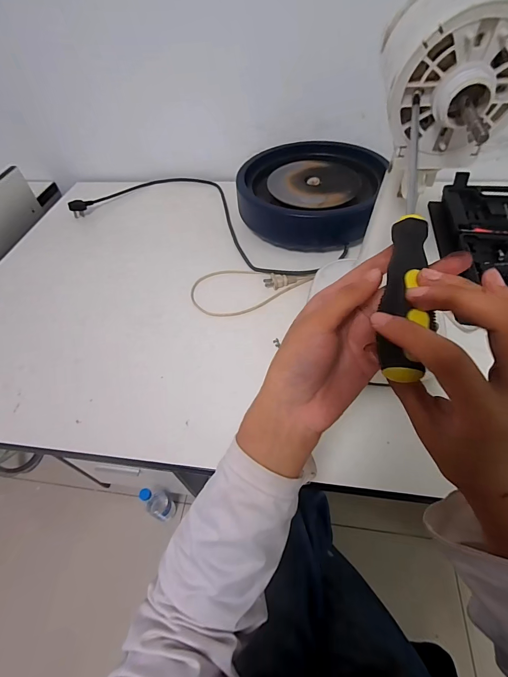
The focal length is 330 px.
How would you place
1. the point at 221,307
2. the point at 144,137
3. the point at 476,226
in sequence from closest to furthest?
the point at 221,307, the point at 476,226, the point at 144,137

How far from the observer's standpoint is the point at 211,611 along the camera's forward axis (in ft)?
0.787

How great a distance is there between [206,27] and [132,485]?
1255 mm

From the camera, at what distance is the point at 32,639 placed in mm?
1199

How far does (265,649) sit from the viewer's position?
1.273 feet

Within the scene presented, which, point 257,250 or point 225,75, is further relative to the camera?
point 225,75

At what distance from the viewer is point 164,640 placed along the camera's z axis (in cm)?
23.0

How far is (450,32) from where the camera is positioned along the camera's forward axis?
22.3 centimetres

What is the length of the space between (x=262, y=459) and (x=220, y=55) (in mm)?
844

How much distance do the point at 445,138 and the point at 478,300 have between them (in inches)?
8.23

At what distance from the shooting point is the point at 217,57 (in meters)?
0.703

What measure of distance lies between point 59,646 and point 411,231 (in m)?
1.841

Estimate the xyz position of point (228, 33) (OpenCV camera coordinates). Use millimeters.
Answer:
(-52, -636, 677)

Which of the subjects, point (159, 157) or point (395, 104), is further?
point (159, 157)

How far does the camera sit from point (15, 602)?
47.18 inches

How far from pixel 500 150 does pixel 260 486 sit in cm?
84.8

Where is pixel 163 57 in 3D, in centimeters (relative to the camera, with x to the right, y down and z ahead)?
(-20.3, -63.0, 73.1)

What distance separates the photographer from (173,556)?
0.257 m

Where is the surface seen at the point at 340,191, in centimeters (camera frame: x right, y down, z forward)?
(16.4, -27.9, 61.8)

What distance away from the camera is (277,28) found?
0.660 meters

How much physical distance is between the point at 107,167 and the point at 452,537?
1.003m

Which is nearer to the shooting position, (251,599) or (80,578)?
(251,599)

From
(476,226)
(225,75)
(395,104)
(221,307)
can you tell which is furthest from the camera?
(225,75)
